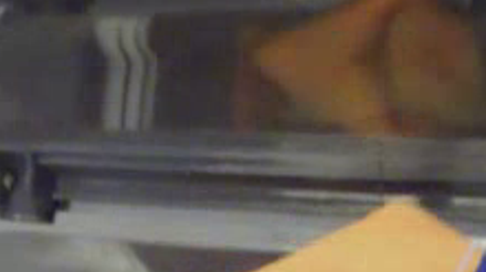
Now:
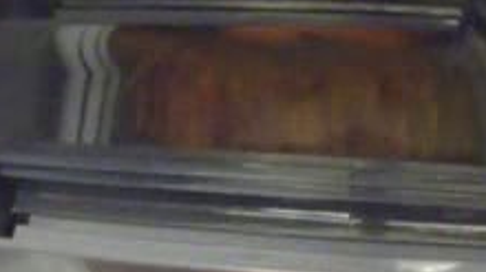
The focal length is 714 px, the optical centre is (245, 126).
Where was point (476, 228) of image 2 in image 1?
out of view
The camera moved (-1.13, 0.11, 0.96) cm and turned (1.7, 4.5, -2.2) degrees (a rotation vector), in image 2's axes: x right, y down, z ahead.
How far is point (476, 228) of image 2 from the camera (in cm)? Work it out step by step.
In image 1: out of view, so can't triangulate
Depth by eye ≈ 23.8 cm
